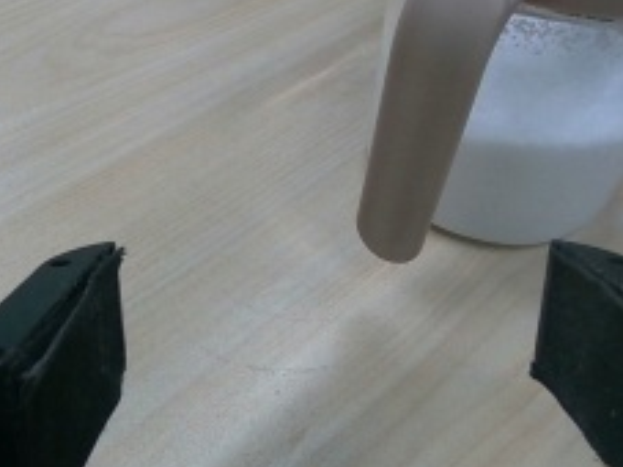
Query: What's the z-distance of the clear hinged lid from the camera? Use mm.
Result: Clear hinged lid not found
Query: Does point 9,37 appear closer to the camera than point 366,457 in this picture?
Result: No
Query: Give me the direct distance from the jar handle at pixel 418,111 to point 509,78. Use mm.
Result: 36 mm
